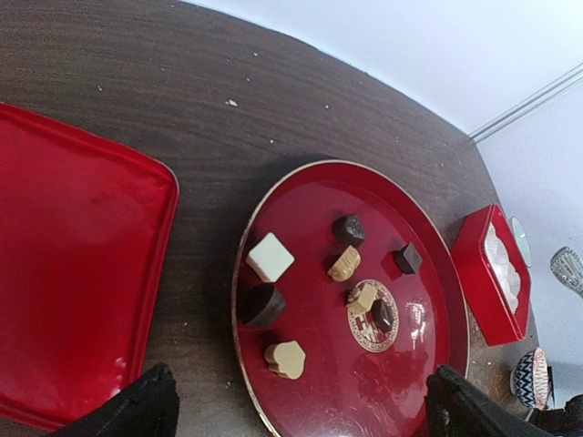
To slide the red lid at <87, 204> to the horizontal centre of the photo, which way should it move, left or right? Right.
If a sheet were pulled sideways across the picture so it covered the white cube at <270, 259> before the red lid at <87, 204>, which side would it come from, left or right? Right.
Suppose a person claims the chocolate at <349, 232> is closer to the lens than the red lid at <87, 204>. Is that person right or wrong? Wrong.
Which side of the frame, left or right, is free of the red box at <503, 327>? Left.
